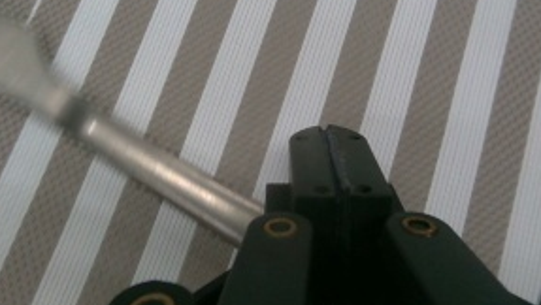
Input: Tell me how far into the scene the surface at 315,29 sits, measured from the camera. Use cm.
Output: 11.7 cm
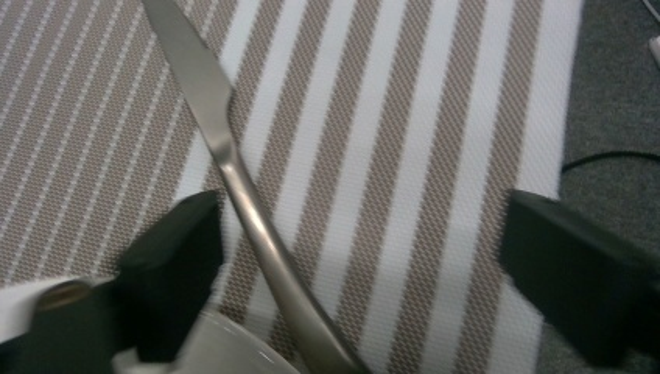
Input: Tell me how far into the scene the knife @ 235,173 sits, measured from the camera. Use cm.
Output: 14.1 cm
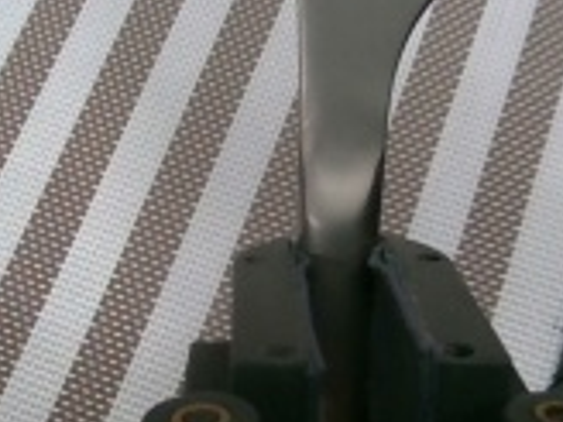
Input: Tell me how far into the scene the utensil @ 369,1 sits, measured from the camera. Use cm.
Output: 9.6 cm
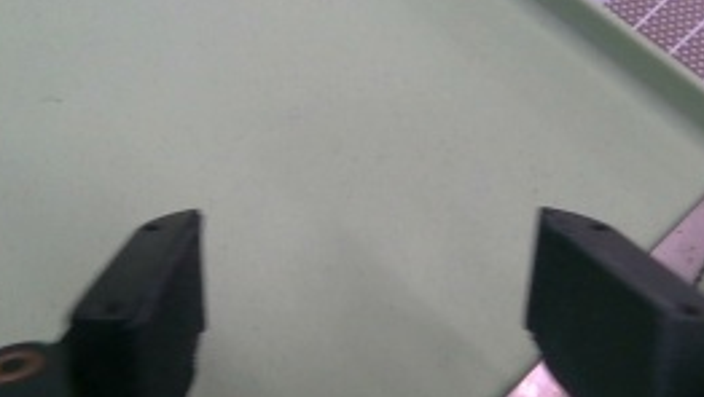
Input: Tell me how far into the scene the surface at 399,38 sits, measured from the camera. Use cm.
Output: 19.2 cm
